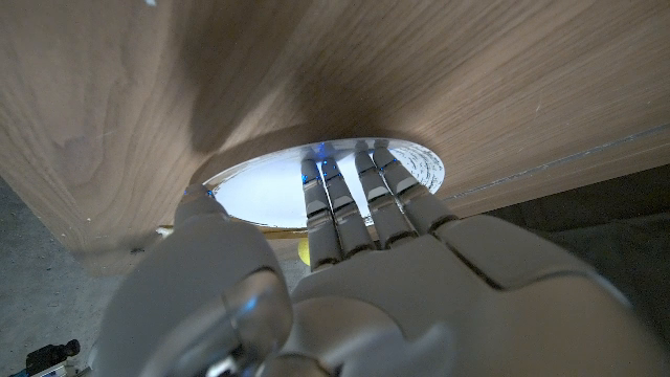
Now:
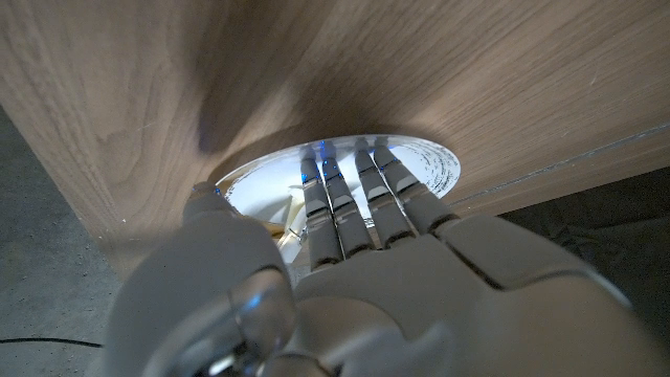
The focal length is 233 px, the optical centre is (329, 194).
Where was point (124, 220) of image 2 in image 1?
[88, 219]
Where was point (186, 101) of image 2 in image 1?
[147, 112]
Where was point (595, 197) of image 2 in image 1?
[553, 202]
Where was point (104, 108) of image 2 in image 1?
[58, 116]
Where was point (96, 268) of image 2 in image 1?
[62, 262]
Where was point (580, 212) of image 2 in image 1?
[540, 215]
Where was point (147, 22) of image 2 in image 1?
[99, 42]
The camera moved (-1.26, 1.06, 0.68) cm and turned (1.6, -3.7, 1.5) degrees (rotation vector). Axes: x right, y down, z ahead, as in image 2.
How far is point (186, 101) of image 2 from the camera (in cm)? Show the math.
Match in image 1: (147, 112)
Lens distortion: small, but non-square pixels can throw off triangulation
Depth ~ 11.4 cm
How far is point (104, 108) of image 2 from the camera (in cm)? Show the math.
Match in image 1: (58, 116)
Lens distortion: small
Without the rotation = (58, 116) rotated by (-1.6, 3.7, -1.5) degrees = (91, 135)
Parallax in y = 135 - 108 = 27 px
Pixels from centre = 135 - 194 = -59 px
Depth = (focal length * move down - pixels from centre * move ahead) / parallax = (233 * 1.06 - (-59) * 0.68) / 27 = (246.98 - (-40.12)) / 27 = 287.1 / 27 = 10.6 cm
